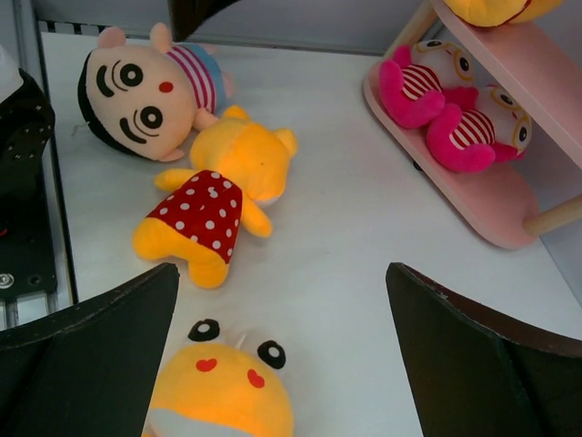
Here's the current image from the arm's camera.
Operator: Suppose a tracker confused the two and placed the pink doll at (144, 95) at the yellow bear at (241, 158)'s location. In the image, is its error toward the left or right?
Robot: Right.
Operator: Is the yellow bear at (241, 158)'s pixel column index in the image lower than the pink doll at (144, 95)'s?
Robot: No.
